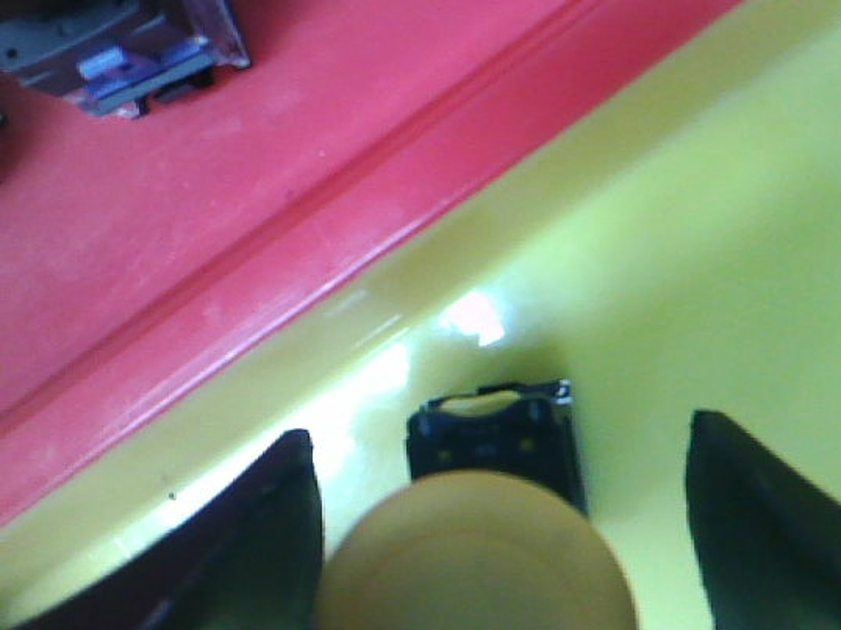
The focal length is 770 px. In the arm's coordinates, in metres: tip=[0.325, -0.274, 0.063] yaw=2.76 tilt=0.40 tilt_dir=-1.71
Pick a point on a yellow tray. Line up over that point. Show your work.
Yellow tray: pixel (758, 241)
Going straight down, the gripper lands at: (514, 480)
Error right in the image ≈ 0.047 m
Error up in the image ≈ 0.038 m
Image right, in the arm's axes = (cos(yaw), sin(yaw)) = (cos(2.76), sin(2.76)) = (-0.928, 0.372)
Image up, in the arm's axes = (-sin(yaw), cos(yaw)) = (-0.372, -0.928)
Move = error right × image right + error up × image up = 0.047 × (-0.928, 0.372) + 0.038 × (-0.372, -0.928) = (-0.058, -0.018) m
Goal = tip + move = (0.325, -0.274) + (-0.058, -0.018) = (0.267, -0.292) m
Distance to move = √((-0.058)² + (-0.018)²) = 0.061 m
Already lined up (within 0.02 m)? 0.061 ≥ 0.02, so no
